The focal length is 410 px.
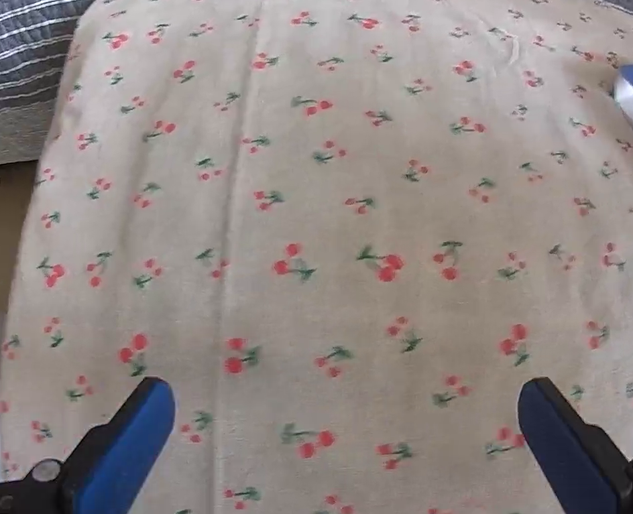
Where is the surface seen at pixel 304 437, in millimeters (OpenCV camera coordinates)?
(-5, 68, 144)

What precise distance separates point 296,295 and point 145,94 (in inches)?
5.64

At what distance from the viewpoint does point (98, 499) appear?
0.064 m

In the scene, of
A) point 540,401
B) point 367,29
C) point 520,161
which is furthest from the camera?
point 367,29

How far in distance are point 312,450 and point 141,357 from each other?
0.078 meters

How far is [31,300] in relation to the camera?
0.168 metres

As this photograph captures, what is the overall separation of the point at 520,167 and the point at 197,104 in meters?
0.167

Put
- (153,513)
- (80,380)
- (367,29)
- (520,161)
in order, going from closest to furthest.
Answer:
(153,513) < (80,380) < (520,161) < (367,29)

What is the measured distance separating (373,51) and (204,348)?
0.177 m

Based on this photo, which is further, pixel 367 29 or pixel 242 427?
pixel 367 29

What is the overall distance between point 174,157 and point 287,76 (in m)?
0.072

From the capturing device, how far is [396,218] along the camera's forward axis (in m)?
0.175

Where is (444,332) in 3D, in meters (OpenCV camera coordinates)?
(0.051, 0.030, 0.158)

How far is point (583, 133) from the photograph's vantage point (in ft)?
0.642

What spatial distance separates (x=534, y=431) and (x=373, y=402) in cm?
7.1

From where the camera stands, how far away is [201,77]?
20.4cm

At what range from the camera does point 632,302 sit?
161 mm

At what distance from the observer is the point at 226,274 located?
0.545 feet

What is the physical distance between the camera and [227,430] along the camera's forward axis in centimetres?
14.5

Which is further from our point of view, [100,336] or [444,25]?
[444,25]

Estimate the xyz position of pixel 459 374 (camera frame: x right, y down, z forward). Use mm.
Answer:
(56, 47, 153)

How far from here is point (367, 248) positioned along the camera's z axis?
170 millimetres
